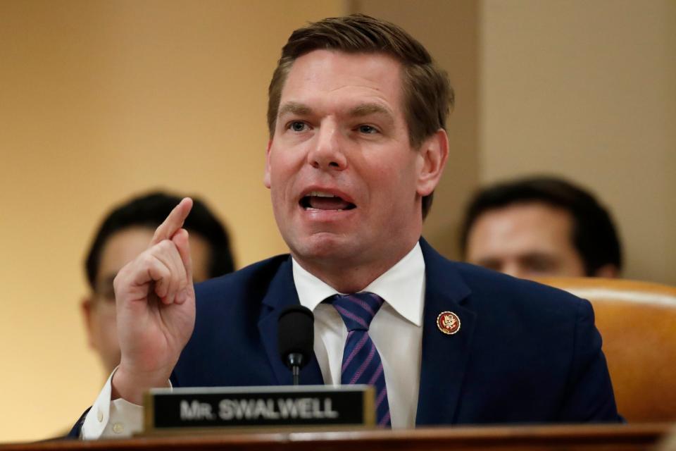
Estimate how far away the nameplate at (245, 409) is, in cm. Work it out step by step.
Edge pixels: (143, 411), (375, 405)
Real span ≈ 17.4 cm
Span in the image = √((375 - 143)² + (411 - 405)²) = 232 px
Focal length ≈ 3760 px
Distance = focal length × real span / span in the image = 3760 × 17.4 / 232 = 282.0 cm
